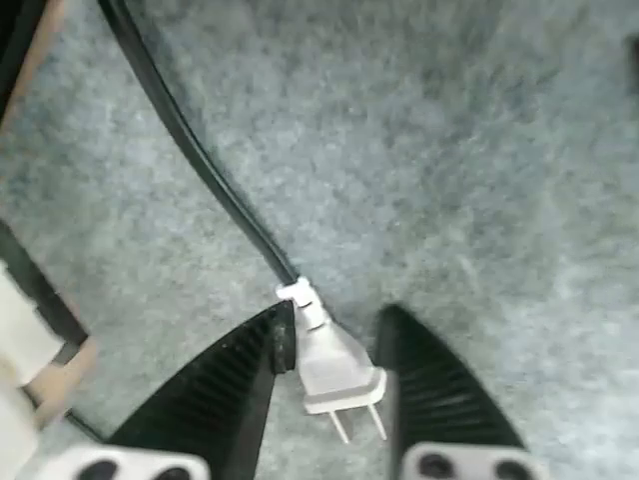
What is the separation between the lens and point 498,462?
75mm

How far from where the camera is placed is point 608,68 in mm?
88

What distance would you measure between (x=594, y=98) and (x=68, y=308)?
156mm

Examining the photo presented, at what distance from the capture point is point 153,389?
0.157 meters

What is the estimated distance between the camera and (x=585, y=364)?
12.2 cm

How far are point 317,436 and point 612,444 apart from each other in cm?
9.1

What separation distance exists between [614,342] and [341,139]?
8.8 centimetres

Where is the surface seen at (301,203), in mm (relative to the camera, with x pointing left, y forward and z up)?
(7, 113, 9)

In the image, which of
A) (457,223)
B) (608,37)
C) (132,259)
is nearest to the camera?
(608,37)

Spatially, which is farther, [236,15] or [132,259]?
[132,259]

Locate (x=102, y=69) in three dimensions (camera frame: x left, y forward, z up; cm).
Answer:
(5.3, 10.5, 4.0)

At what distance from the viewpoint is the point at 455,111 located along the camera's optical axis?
0.318 ft

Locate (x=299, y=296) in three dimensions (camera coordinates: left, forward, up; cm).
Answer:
(0.9, 12.4, -1.5)

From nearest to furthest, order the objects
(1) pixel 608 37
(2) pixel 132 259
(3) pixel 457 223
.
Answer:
1. (1) pixel 608 37
2. (3) pixel 457 223
3. (2) pixel 132 259

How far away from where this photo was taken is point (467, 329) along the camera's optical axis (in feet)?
0.402

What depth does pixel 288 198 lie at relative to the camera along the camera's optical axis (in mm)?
113

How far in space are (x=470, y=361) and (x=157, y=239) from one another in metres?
0.094

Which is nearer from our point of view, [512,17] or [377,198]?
[512,17]

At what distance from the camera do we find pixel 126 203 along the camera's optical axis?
0.398 feet

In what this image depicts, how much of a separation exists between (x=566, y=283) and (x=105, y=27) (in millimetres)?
124

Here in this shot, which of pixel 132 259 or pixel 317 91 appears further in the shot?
pixel 132 259

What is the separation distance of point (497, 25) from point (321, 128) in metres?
0.041

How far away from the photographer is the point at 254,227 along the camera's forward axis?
11.9 centimetres
